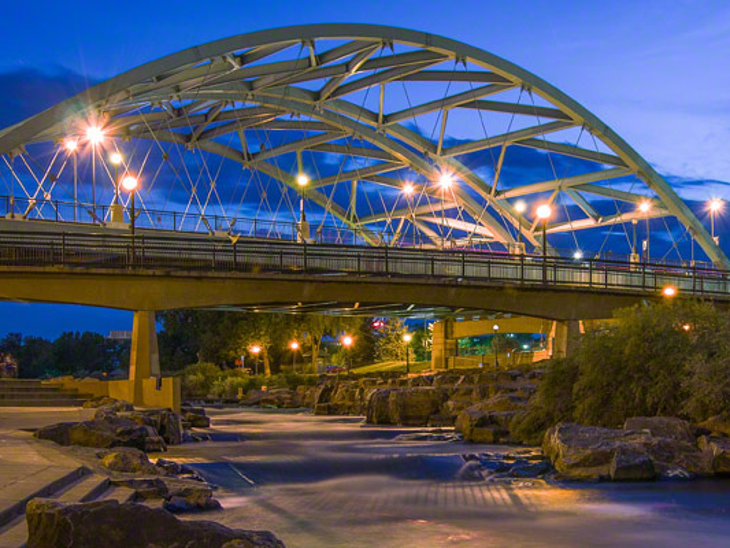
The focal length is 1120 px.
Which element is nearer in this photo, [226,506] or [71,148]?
[226,506]

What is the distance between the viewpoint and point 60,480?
44.3 ft

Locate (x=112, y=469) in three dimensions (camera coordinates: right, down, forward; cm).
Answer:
(-375, 293, 1728)

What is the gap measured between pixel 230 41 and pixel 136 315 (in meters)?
21.2

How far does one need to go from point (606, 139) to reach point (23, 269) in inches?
1876

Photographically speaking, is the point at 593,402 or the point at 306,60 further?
the point at 306,60

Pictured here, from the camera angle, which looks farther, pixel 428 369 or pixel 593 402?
pixel 428 369

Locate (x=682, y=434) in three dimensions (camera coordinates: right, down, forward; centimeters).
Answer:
(665, 337, 2303)

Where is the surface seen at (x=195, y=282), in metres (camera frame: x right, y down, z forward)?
(-5.84, 0.31, 39.68)

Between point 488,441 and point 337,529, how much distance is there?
1573 cm

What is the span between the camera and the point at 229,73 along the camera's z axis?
58543 mm

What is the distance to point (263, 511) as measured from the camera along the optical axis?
16.3 m

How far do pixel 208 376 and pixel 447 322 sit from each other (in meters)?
20.4

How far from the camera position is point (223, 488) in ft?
62.9

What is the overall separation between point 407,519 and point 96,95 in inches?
1699

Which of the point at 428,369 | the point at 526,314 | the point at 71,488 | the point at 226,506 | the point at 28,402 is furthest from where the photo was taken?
the point at 428,369

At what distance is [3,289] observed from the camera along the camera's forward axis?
37.8 meters

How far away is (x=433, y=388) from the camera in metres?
41.9

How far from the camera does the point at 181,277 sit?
1555 inches

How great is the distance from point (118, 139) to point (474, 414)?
1874 inches

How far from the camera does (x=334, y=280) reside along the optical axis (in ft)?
134

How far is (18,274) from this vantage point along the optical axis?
3773cm

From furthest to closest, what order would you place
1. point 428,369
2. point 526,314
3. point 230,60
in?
1. point 428,369
2. point 230,60
3. point 526,314
